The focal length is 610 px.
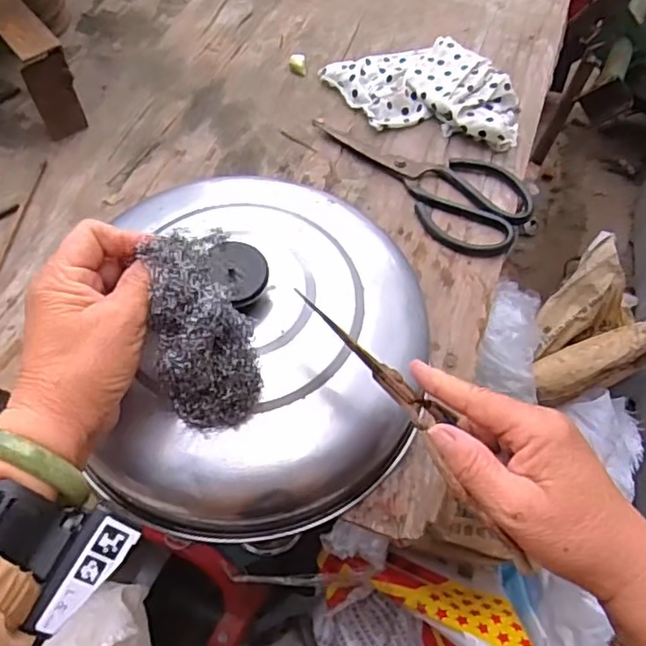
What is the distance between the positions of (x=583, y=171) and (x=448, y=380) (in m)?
2.006

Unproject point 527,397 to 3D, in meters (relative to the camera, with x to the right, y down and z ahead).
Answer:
(0.248, 0.090, 0.740)

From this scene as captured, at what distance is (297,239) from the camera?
452mm

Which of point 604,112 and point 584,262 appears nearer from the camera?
point 584,262

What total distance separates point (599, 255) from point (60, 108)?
0.653 metres

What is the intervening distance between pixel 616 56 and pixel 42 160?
1.493 metres

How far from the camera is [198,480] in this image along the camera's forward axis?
37.6 centimetres

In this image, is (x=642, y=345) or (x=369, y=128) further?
(x=642, y=345)

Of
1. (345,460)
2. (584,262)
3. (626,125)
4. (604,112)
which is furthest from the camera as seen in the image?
(626,125)

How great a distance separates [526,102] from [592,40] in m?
1.235

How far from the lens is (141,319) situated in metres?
0.337

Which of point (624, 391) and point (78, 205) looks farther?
point (624, 391)

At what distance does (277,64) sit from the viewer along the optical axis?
67.6 centimetres

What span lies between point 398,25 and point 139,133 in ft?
1.091

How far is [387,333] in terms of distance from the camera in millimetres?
421

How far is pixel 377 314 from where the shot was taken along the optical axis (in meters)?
0.430

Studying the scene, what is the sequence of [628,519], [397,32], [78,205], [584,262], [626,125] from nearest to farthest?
[628,519]
[78,205]
[397,32]
[584,262]
[626,125]

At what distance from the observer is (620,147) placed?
2097 millimetres

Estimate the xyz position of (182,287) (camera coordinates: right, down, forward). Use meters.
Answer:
(-0.079, -0.020, 0.343)

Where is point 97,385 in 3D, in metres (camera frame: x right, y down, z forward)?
(-0.118, 0.033, 0.320)

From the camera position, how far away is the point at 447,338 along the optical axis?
507 mm

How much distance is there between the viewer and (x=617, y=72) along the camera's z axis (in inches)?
59.72

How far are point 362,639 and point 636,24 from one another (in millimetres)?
1576
